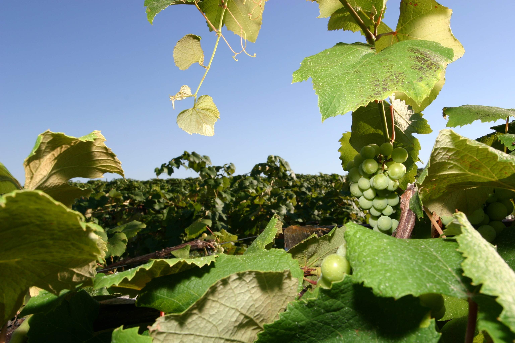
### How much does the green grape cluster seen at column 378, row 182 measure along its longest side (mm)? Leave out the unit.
85

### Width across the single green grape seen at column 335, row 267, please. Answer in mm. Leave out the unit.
18

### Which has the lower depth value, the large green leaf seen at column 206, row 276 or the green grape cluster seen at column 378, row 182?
large green leaf

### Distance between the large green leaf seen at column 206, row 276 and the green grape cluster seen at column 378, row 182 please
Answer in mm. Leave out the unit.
194

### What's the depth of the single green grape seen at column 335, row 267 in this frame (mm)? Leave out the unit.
258

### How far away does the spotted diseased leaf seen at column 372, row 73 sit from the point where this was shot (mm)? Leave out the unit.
331

